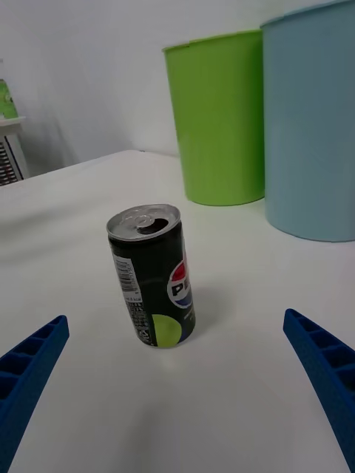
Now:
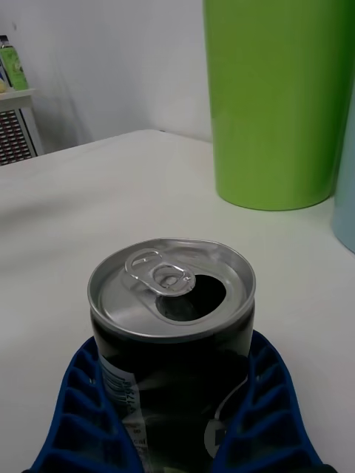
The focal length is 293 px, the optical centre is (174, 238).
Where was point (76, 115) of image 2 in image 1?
[63, 139]
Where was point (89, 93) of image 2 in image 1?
[75, 120]
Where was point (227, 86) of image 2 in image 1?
[185, 117]
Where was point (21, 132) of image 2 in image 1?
[7, 157]
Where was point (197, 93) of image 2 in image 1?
[169, 119]
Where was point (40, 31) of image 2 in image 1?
[28, 66]
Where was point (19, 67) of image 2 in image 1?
[9, 98]
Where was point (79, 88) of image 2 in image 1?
[66, 115]
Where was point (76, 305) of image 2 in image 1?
[83, 273]
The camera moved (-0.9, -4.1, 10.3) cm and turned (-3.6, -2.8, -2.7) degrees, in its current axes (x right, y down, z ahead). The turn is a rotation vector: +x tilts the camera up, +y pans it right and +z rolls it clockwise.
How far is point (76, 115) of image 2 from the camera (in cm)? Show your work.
Same point in image 1: (63, 139)
Lens distortion: small
Corrected for the turn = (63, 139) rotated by (3.6, 2.8, 2.7) degrees = (82, 115)
Parallax in x = 82 - 76 = 6 px, too small to triangulate
Estimated depth ≈ 123.9 cm
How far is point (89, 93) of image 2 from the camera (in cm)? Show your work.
Same point in image 1: (75, 120)
Lens distortion: small
Corrected for the turn = (75, 120) rotated by (3.6, 2.8, 2.7) degrees = (94, 96)
Parallax in x = 94 - 89 = 5 px, too small to triangulate
Estimated depth ≈ 101.7 cm
